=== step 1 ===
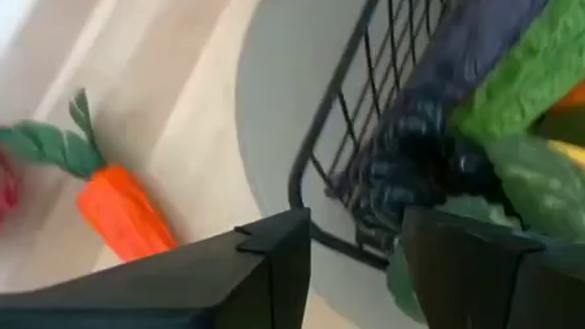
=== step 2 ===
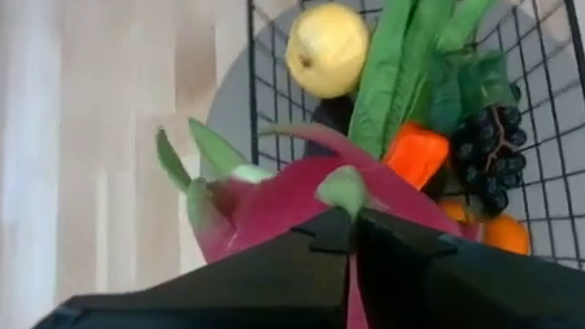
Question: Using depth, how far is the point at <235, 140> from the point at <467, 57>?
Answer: 24.7 cm

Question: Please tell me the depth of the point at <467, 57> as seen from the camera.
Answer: 30.3 cm

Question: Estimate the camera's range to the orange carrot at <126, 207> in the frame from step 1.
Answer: 27.8 cm

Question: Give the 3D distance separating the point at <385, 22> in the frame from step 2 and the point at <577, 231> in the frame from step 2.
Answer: 25.2 cm

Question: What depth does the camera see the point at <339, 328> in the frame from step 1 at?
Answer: 27.5 cm

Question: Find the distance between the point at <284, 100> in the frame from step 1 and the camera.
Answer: 32.4 cm

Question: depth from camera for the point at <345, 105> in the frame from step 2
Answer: 36.6 cm

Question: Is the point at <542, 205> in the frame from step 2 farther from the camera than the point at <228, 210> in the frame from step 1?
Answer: Yes

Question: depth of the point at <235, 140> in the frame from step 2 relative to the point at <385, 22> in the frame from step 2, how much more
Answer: 15.0 cm

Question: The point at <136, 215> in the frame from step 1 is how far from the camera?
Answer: 27.8 cm

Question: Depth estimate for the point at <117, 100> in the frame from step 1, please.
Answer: 32.9 cm

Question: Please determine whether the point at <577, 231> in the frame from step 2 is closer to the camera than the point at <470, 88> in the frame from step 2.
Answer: No

